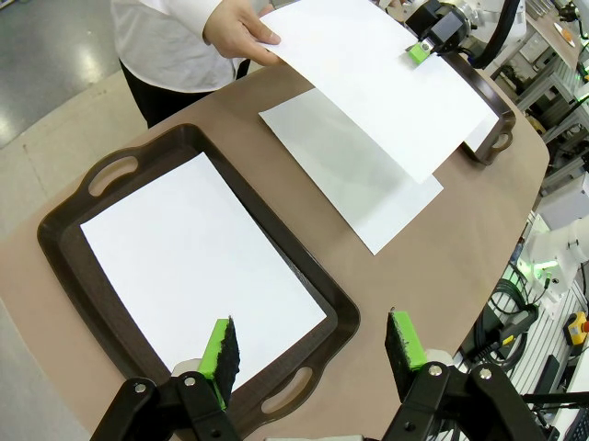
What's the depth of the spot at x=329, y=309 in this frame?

44.8 cm

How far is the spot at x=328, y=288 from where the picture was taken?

44.4 cm

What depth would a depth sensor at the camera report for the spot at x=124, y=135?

136.1 cm

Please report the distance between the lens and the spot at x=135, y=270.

39.8 cm

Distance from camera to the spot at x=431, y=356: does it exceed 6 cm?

Yes

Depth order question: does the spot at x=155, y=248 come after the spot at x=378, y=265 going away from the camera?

No

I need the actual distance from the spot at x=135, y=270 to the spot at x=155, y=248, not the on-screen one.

4.0 cm

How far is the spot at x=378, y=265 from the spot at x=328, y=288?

10.0 cm

